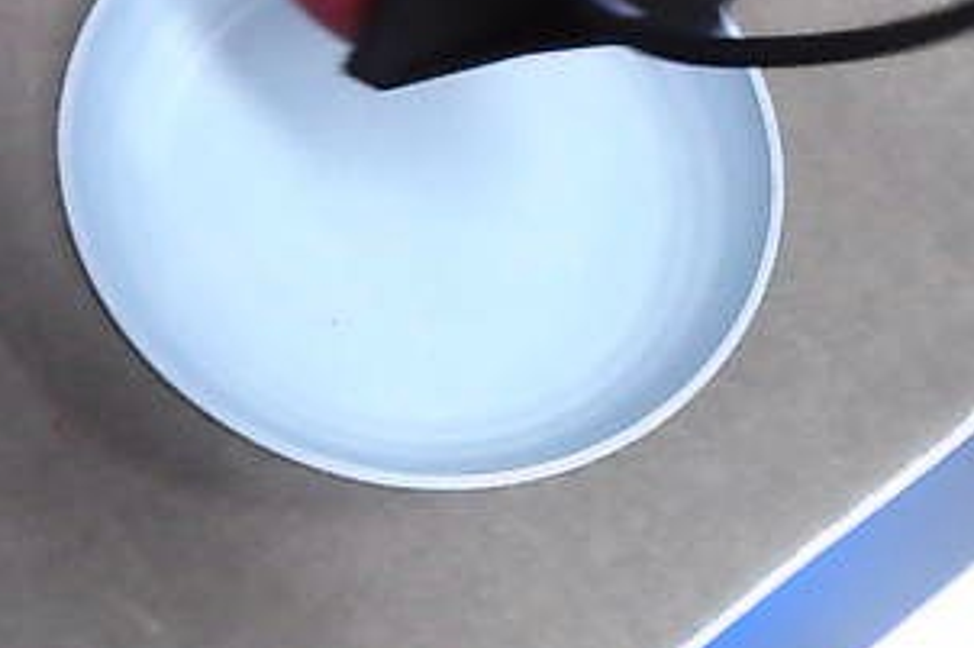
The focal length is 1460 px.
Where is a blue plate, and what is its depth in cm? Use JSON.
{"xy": [462, 278], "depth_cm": 41.3}
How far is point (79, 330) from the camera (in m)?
0.399
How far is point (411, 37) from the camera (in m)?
0.320
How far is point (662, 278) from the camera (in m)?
0.419
